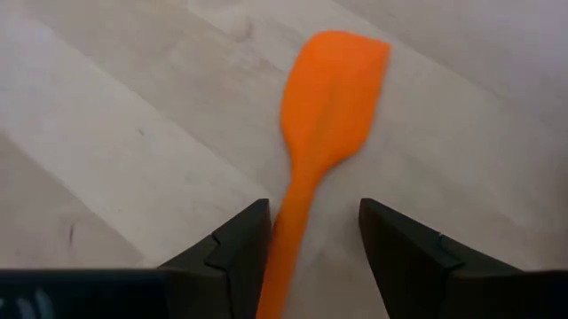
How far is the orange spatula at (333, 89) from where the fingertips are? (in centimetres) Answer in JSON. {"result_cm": 5.1}
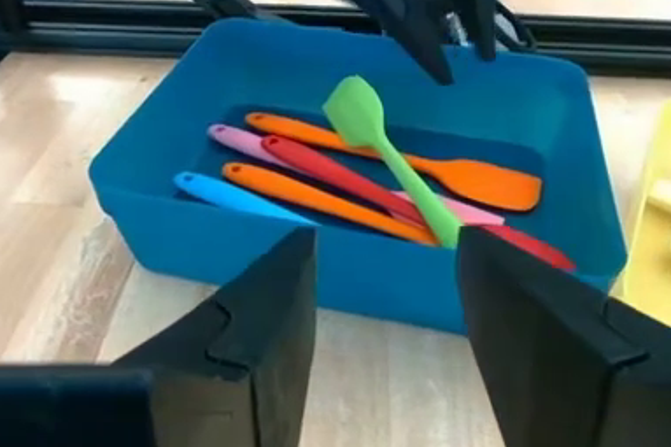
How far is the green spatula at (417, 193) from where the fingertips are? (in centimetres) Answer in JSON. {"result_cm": 22.9}
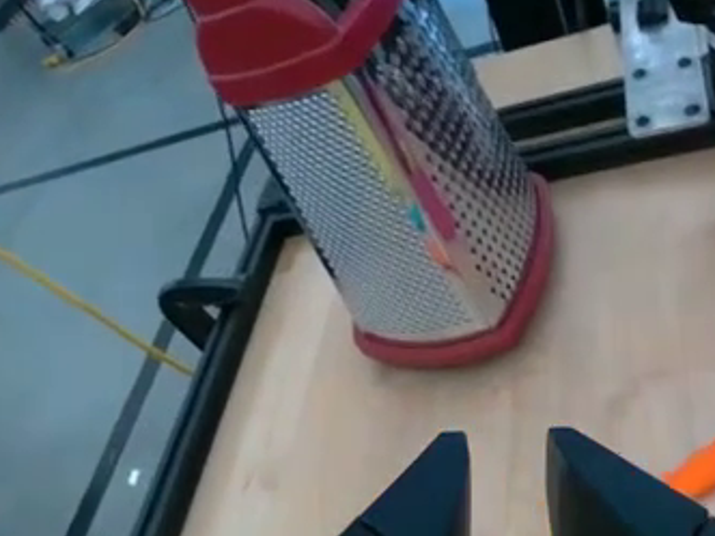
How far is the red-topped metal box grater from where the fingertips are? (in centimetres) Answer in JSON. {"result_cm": 23.2}
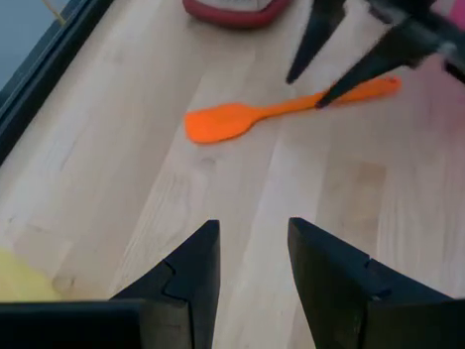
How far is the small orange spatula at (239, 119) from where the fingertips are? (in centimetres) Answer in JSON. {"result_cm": 20.7}
